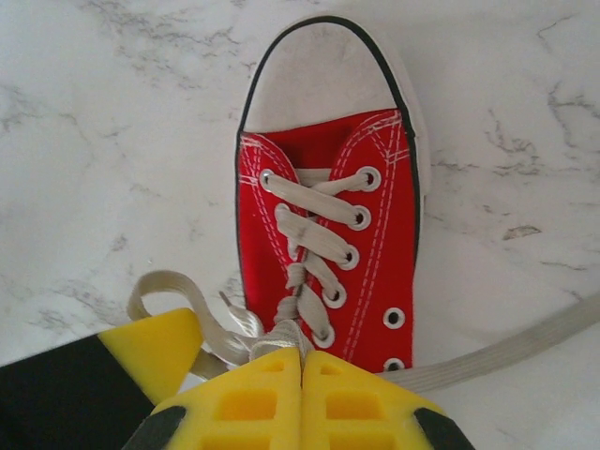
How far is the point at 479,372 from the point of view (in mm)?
164

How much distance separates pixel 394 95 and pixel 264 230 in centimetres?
7.6

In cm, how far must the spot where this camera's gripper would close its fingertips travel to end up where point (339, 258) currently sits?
5.3

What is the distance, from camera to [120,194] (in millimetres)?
236

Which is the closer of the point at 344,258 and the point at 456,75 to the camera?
the point at 344,258

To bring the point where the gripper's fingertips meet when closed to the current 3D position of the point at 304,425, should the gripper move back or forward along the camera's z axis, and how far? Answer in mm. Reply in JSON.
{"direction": "back", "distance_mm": 33}

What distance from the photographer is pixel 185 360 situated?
0.133 m

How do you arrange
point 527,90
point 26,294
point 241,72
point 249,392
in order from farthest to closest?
point 26,294 > point 241,72 > point 527,90 > point 249,392

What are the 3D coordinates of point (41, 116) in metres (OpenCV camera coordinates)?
(-0.185, -0.080, 0.261)

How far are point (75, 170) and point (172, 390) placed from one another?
0.192 meters

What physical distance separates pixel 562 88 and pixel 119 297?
26.2cm

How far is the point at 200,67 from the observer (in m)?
0.217

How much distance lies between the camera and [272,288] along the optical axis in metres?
0.160

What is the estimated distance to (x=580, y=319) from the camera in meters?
0.152

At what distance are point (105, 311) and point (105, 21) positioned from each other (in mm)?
192

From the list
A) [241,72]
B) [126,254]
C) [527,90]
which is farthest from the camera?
[126,254]

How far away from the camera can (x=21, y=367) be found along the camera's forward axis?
110mm

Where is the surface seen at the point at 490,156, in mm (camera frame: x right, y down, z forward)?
(86, -32, 164)

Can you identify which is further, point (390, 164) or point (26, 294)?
point (26, 294)

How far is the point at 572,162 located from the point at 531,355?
3.31 inches

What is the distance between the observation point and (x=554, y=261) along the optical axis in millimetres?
156

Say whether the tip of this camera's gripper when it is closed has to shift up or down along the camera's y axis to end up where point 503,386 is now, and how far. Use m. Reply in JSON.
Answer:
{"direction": "down", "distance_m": 0.034}

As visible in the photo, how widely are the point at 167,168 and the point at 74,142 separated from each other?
81 mm

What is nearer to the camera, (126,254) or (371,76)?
(371,76)

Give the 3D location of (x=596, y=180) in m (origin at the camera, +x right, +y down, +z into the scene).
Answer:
(0.123, -0.020, 0.151)

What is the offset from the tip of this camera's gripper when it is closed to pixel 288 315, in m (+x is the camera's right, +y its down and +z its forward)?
(-0.005, -0.004, 0.041)

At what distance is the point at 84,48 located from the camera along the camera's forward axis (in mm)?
248
